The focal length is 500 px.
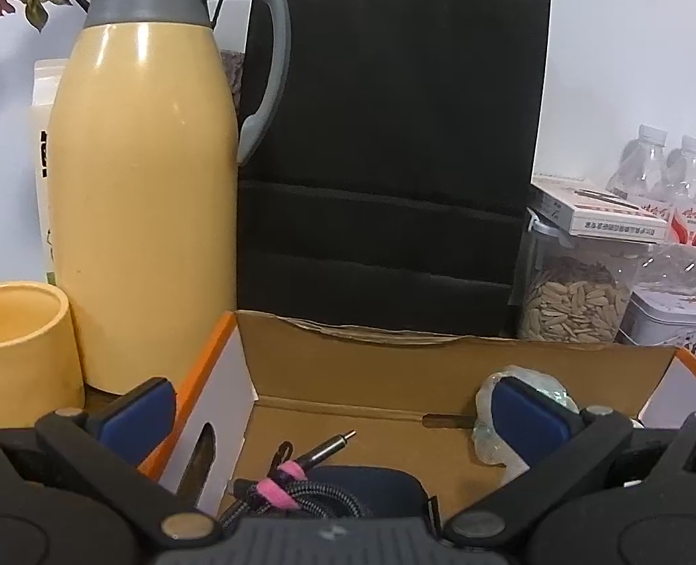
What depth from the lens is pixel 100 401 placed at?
1.013 ft

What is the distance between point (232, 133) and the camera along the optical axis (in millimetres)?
309

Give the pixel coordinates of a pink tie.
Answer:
(285, 487)

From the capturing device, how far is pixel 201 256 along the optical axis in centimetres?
31.6

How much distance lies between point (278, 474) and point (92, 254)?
0.18 m

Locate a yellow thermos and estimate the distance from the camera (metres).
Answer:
[145,188], 0.277 metres

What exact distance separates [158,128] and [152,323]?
0.408 ft

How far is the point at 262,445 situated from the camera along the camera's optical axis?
29.4 centimetres

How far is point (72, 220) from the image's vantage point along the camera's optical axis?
0.913ft

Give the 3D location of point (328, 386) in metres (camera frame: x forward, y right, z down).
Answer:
(0.327, -0.013, 0.070)

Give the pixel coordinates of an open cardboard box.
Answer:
[405, 367]

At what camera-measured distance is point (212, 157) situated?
0.30m

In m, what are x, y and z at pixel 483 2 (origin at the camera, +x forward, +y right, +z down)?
(0.345, 0.112, -0.225)

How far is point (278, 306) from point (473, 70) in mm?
270

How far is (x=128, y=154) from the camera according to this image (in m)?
0.27

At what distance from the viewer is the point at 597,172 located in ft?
1.63

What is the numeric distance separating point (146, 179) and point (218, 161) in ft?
0.16

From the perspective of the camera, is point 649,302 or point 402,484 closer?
point 402,484

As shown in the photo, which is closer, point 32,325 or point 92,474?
point 92,474

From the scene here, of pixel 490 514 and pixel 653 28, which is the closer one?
pixel 490 514

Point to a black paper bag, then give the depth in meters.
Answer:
[391, 135], 0.397 meters
